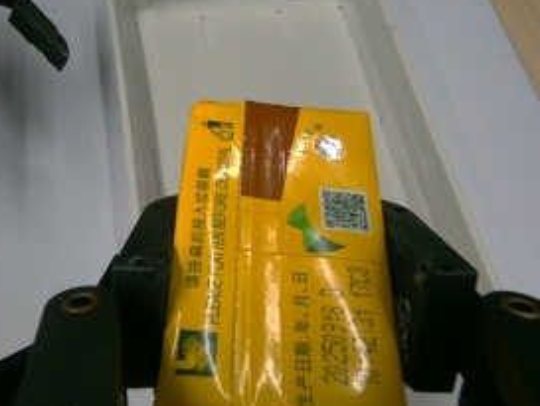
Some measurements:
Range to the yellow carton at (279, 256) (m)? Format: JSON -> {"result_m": 0.084}
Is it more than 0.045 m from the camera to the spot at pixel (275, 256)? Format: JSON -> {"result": true}
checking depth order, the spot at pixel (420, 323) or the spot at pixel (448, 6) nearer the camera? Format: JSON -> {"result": "spot at pixel (420, 323)"}
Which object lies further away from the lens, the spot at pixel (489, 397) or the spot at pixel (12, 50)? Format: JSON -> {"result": "spot at pixel (12, 50)"}
